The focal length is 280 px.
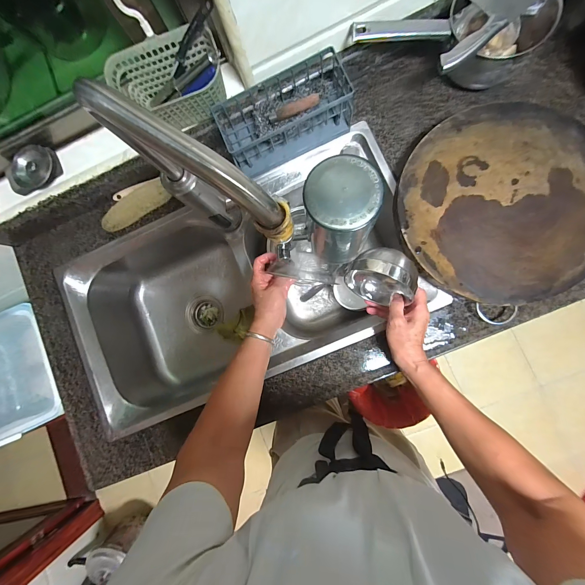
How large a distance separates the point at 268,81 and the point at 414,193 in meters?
0.325

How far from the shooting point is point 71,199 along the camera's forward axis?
0.568 m

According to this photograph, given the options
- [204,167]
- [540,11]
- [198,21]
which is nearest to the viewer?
[204,167]

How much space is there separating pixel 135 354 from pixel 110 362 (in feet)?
0.247

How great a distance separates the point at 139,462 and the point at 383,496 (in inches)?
19.77

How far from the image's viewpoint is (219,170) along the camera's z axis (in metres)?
0.191

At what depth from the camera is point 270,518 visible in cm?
25.6

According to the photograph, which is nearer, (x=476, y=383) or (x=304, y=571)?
(x=304, y=571)

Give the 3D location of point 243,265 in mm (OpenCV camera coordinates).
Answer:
(-106, -59, 610)

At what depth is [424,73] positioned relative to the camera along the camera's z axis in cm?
54.7

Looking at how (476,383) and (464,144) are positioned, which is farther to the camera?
(476,383)

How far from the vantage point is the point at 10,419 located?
27.84 inches

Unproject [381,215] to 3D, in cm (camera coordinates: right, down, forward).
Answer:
(20.3, -17.6, 64.5)

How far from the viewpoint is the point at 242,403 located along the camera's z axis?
0.431m

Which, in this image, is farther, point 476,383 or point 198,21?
point 476,383

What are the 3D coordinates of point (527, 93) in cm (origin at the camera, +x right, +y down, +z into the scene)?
(43.7, -37.0, 52.7)

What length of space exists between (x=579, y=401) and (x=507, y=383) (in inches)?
9.28

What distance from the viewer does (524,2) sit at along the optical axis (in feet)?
1.465

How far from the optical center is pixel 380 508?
278 millimetres

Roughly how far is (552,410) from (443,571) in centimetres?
129.8

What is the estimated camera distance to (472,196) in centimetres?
49.1

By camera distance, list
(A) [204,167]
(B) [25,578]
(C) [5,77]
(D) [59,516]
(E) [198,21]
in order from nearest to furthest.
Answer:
(A) [204,167]
(E) [198,21]
(C) [5,77]
(B) [25,578]
(D) [59,516]

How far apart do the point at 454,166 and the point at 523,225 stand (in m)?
0.154
